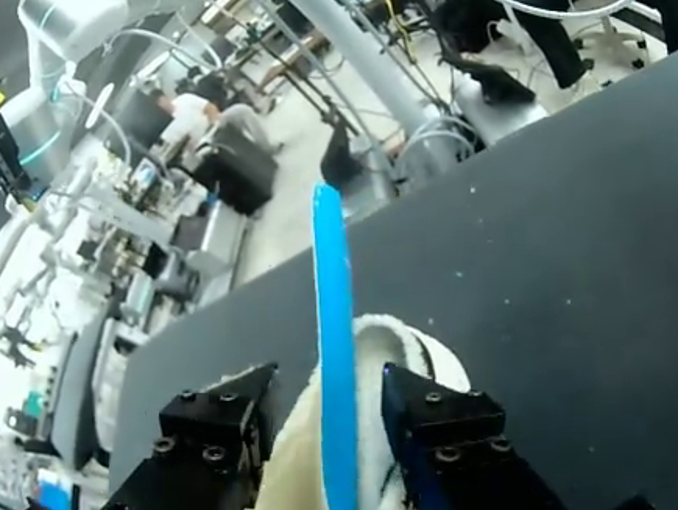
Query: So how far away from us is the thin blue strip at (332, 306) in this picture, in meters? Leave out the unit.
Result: 0.110
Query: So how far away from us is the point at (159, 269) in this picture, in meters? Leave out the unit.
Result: 2.136
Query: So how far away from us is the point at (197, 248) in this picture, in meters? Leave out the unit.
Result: 1.814
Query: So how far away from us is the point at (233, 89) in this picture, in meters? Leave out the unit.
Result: 3.088
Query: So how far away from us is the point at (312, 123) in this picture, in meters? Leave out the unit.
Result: 2.462
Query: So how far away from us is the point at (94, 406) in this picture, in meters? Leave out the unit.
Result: 0.819
